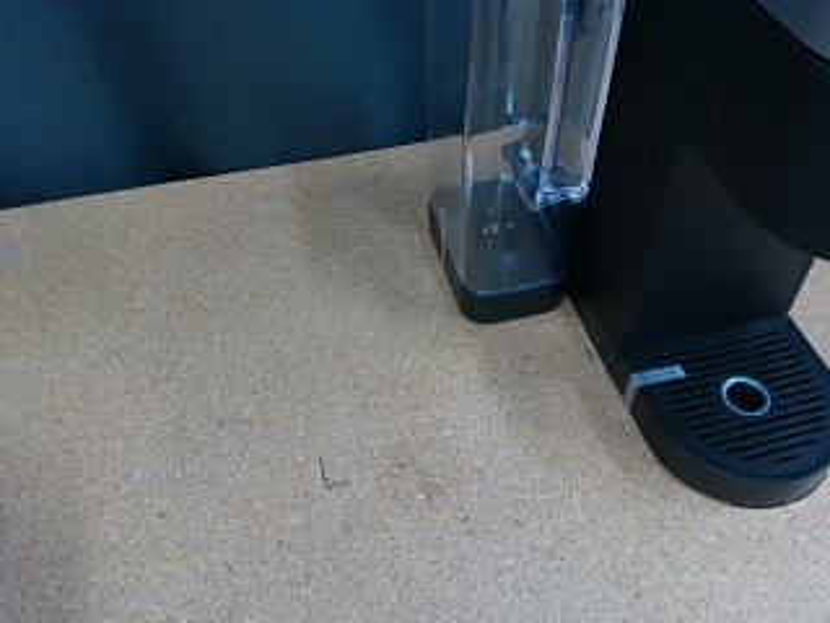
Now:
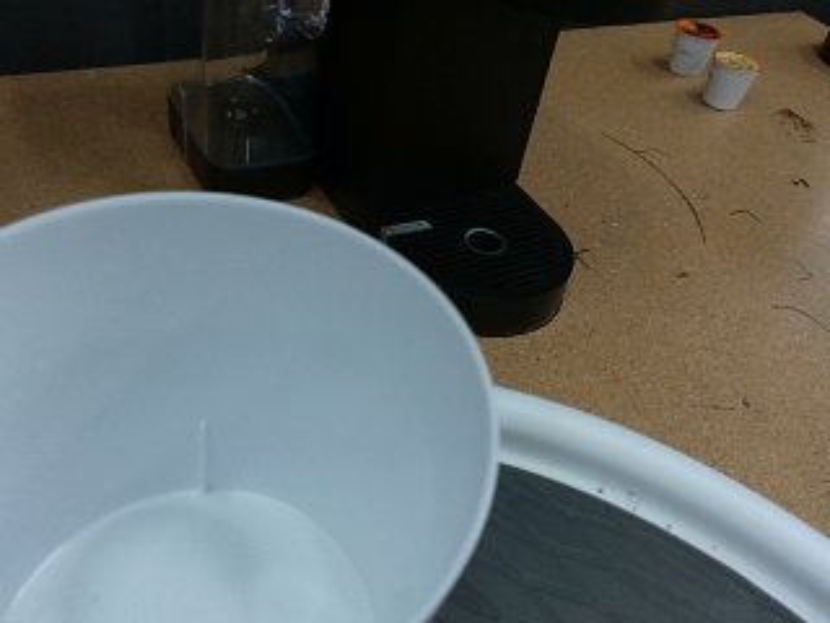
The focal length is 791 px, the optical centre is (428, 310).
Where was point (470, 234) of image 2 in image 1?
[729, 386]
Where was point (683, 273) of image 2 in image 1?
out of view
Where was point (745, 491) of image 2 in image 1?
out of view
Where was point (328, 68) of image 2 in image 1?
[587, 203]
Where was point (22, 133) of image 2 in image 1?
[301, 234]
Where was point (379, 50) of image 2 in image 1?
[644, 216]
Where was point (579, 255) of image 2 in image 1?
out of view
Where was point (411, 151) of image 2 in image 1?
[669, 301]
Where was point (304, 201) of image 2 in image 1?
[553, 316]
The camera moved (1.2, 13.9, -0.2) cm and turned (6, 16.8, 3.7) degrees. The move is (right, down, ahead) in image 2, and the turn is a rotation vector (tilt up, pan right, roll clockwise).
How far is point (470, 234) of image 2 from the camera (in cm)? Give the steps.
Same point in image 1: (729, 386)
Lens distortion: small
With the camera's turn undone = (729, 386) rotated by (-6, -16.8, -3.7) degrees = (493, 452)
Parallax in y = 452 - 234 = 218 px
Pixels from centre = 452 - 310 = 142 px
Depth = (focal length * move down - pixels from centre * move ahead) / parallax = (791 * 13.9 - 142 * (-0.2)) / 218 = (10994.9 - (-28.4)) / 218 = 11023.3 / 218 = 50.6 cm
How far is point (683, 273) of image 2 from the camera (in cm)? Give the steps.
Same point in image 1: out of view, so can't triangulate
Estimated depth ~ 56.6 cm
